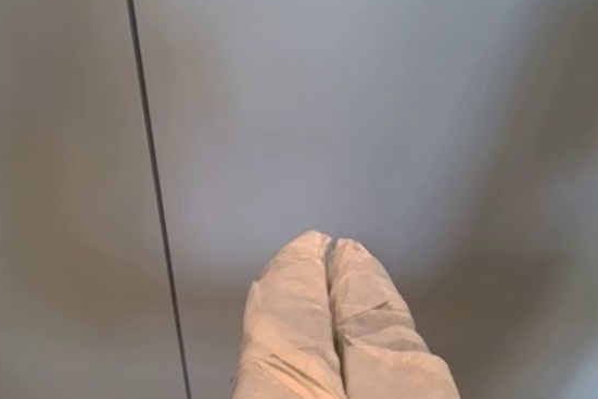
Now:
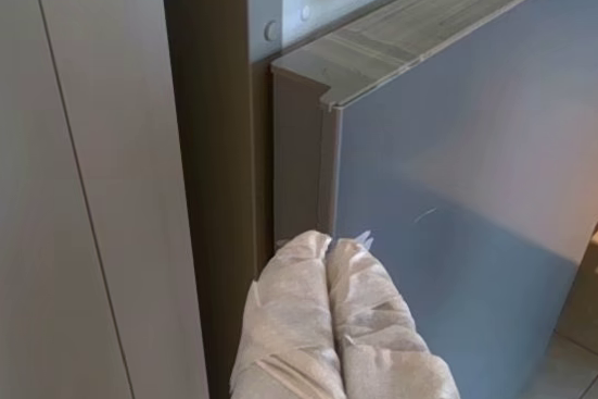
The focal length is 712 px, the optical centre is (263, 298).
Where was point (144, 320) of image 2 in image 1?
[502, 182]
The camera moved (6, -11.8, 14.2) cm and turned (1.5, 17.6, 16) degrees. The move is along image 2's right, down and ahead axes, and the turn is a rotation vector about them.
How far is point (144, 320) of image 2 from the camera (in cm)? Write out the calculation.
Same point in image 1: (502, 182)
Lens distortion: small
Corrected for the turn = (502, 182) rotated by (-1.5, -17.6, -16) degrees = (241, 177)
Disparity in y = 177 - 320 = -143 px
Pixels from centre = 177 - 298 = -121 px
Depth = (focal length * move down - pixels from centre * move ahead) / disparity = (712 * (-11.8) - (-121) * 14.2) / (-143) = (-8401.6 - (-1718.2)) / (-143) = -6683.4 / (-143) = 46.7 cm
